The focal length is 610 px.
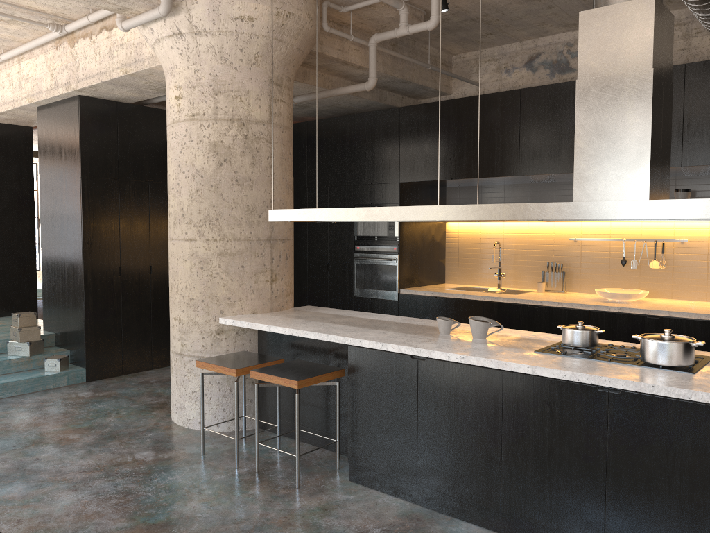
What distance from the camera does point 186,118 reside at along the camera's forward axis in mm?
4913

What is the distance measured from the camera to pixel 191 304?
499 centimetres

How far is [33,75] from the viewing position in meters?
6.72

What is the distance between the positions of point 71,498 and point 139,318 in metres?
3.43

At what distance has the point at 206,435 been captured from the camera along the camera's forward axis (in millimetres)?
4902

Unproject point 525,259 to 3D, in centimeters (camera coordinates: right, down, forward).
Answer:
(198, -8, 715)

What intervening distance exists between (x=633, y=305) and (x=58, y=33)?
20.0 feet

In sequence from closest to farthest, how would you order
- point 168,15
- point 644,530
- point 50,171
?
point 644,530 → point 168,15 → point 50,171

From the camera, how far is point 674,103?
5.16 m

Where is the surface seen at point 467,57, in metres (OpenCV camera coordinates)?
(1.38, -2.55, 7.52)

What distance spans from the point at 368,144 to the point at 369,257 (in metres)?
1.34

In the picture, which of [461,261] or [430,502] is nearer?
[430,502]

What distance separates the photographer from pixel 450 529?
339 centimetres

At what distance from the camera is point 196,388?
5014 millimetres

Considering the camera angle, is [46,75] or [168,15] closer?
[168,15]

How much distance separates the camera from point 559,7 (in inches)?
236

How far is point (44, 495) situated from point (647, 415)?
137 inches

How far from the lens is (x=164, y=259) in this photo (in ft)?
23.7

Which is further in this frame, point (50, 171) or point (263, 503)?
point (50, 171)

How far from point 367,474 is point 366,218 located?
1.65 m

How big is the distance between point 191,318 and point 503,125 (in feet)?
11.7

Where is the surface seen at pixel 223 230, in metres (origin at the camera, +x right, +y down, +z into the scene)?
(-1.05, -0.28, 4.90)

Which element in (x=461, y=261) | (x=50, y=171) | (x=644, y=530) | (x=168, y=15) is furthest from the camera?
(x=461, y=261)
